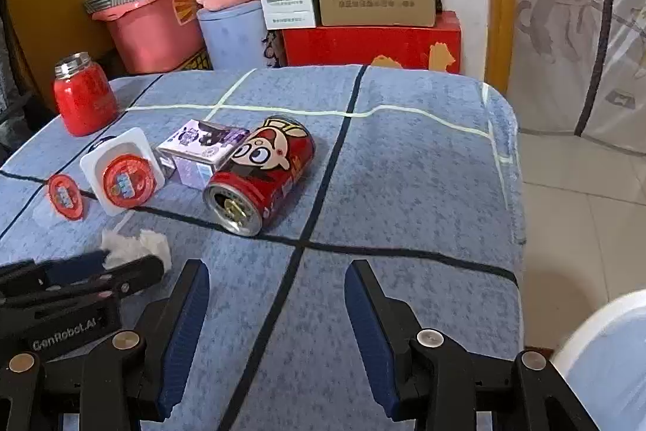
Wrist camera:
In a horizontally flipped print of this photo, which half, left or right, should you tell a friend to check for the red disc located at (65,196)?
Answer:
right
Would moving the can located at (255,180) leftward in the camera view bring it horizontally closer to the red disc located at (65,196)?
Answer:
yes
